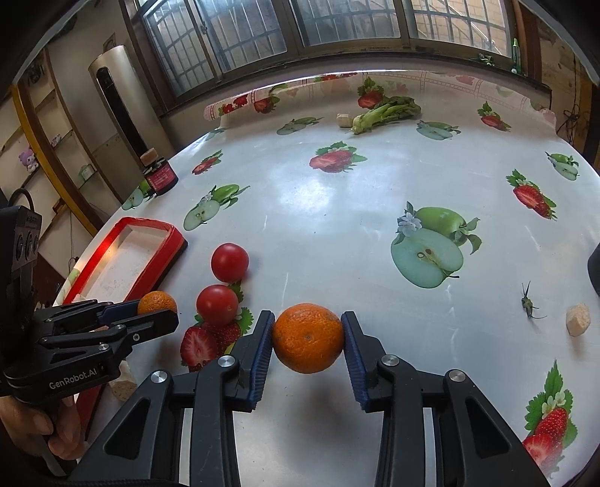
- the spot at pixel (355,142) distance from viewpoint: 0.30 meters
- camera-to-spot at pixel (416,269) distance: 0.16 meters
- closest between the spot at pixel (144,257) and the spot at pixel (366,211): the spot at pixel (366,211)
- viewer distance to the spot at pixel (435,193): 0.20 meters
- measured distance the spot at pixel (355,142) to the spot at pixel (416,269): 0.23 meters
- shallower of the spot at pixel (430,302) and the spot at pixel (206,74): the spot at pixel (430,302)
